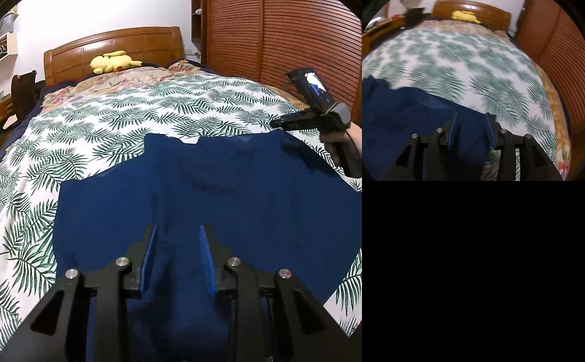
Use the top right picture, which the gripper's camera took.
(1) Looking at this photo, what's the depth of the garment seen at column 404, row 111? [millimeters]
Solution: 142 mm
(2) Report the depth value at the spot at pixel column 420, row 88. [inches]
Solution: 8.0 in
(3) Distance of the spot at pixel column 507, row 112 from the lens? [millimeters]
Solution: 210 mm
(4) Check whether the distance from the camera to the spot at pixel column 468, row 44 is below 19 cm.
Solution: no
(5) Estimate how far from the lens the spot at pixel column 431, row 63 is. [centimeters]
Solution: 27.6 cm
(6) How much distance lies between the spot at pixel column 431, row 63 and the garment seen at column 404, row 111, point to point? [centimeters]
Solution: 19.7 cm
